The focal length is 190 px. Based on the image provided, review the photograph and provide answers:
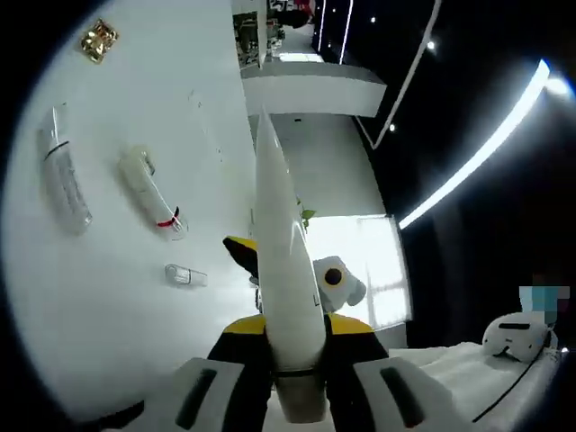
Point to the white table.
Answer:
[108, 297]

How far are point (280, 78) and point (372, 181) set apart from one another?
217.8 centimetres

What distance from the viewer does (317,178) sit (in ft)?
9.55

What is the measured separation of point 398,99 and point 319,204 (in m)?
2.04

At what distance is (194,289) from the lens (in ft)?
1.15

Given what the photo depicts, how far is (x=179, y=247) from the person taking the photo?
0.32 m

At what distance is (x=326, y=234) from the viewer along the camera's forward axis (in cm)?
267.9

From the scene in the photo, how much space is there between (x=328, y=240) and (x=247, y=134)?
1945 mm

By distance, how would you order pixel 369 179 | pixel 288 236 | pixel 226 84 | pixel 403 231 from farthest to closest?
pixel 369 179, pixel 403 231, pixel 226 84, pixel 288 236

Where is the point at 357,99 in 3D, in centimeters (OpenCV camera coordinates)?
(92.6, -194.3, 227.6)

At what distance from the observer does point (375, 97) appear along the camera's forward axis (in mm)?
2204

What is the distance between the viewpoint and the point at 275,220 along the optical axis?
0.10 metres

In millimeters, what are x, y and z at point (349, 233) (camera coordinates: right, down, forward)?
(779, 75, 2706)

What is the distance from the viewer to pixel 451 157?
1.55m

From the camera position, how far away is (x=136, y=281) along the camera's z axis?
0.593 feet

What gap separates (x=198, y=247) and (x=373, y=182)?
122.50 inches

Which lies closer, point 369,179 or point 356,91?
point 356,91

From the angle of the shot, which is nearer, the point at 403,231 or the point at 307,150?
the point at 403,231
